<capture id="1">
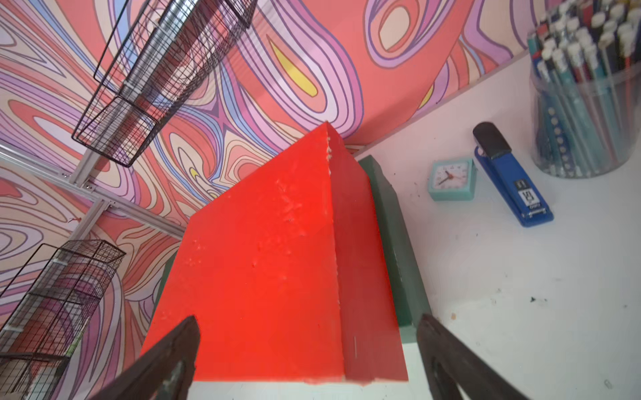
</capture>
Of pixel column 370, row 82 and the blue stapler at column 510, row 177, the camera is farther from pixel column 370, row 82.
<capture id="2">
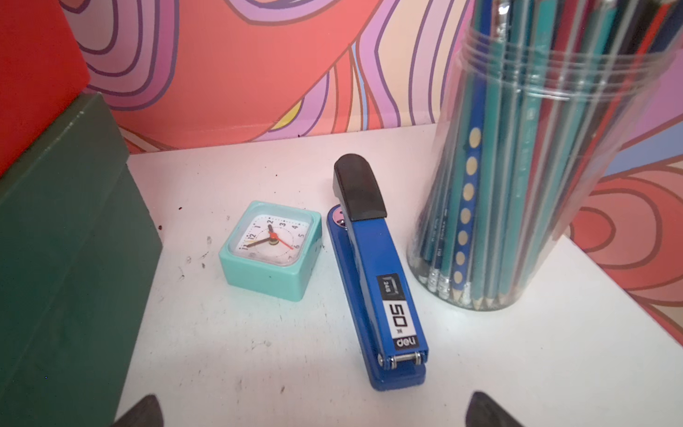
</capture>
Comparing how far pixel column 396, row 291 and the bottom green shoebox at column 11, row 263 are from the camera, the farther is pixel column 396, row 291.
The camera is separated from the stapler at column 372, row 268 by 0.188 m.
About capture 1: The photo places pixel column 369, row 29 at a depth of 0.421 m.
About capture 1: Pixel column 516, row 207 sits 0.300 m from the camera.
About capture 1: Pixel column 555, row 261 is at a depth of 0.275 m.
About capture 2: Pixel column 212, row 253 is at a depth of 0.245 m.
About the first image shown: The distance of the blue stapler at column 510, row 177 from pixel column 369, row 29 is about 0.335 m.
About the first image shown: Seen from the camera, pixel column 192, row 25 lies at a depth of 0.409 m.
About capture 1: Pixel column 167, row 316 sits 0.327 m from the camera.
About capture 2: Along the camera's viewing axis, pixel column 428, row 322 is 0.213 m out.
